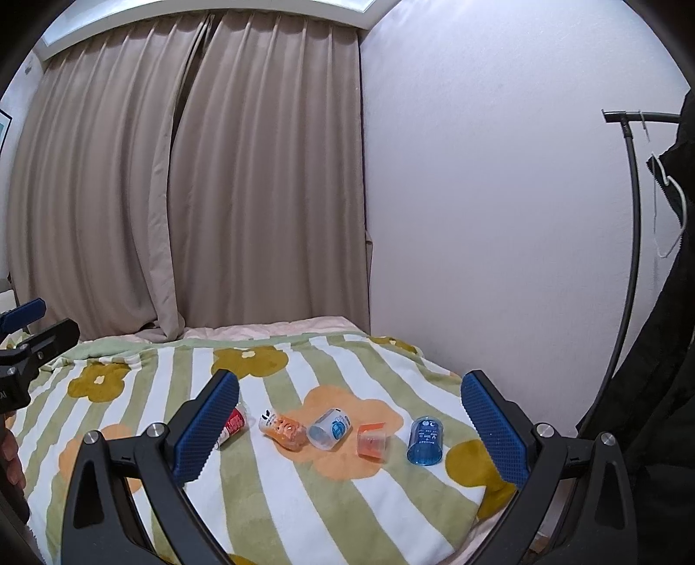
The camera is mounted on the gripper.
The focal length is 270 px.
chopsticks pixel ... Can't see any chopsticks.
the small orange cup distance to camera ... 39.3 cm.
